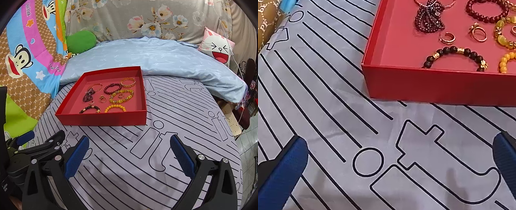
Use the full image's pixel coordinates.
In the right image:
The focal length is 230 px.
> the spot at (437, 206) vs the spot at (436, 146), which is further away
The spot at (436, 146).
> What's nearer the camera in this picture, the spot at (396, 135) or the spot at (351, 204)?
The spot at (351, 204).
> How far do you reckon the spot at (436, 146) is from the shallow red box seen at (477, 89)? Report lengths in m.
Approx. 0.059 meters.
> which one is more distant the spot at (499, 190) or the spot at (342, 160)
The spot at (342, 160).
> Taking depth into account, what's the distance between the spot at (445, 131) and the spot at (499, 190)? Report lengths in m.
Approx. 0.070 meters.
